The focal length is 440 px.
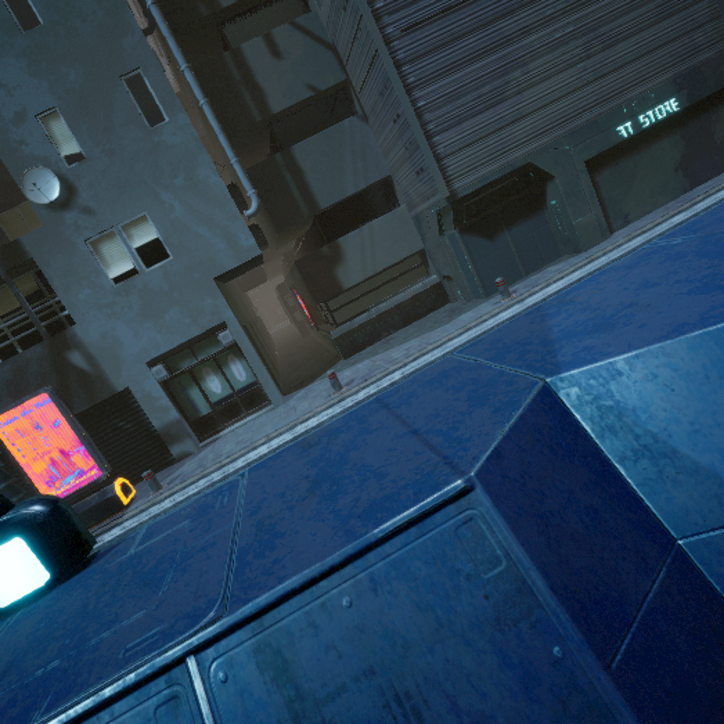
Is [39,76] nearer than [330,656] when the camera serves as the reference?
No

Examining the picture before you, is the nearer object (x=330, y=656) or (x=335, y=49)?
(x=330, y=656)

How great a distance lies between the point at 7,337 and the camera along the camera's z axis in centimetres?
1201

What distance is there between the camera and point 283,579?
4.16 feet

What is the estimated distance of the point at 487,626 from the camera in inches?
45.3

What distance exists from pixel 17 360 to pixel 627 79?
17.6 m

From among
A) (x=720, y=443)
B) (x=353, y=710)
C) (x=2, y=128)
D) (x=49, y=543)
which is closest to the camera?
(x=353, y=710)

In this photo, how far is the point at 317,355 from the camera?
1824 centimetres

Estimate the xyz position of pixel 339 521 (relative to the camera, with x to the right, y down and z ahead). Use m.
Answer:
(-0.07, 0.52, 1.42)

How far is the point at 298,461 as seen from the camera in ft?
6.87

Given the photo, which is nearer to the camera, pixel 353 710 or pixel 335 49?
pixel 353 710

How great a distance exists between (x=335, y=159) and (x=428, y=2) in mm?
4458

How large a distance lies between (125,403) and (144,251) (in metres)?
4.17

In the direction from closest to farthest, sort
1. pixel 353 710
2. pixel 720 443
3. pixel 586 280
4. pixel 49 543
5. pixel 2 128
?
pixel 353 710
pixel 720 443
pixel 49 543
pixel 586 280
pixel 2 128

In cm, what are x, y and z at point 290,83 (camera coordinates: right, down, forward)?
(-214, -819, 1315)

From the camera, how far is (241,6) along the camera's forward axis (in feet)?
42.2

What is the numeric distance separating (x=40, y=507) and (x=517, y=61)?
13.6 m

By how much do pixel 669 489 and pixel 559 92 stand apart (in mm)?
13283

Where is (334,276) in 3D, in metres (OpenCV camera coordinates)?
(-0.90, -2.71, 14.11)

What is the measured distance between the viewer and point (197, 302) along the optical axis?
12.0 m

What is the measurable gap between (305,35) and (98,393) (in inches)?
465

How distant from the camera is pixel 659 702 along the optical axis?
108cm

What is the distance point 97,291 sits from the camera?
11.4 metres
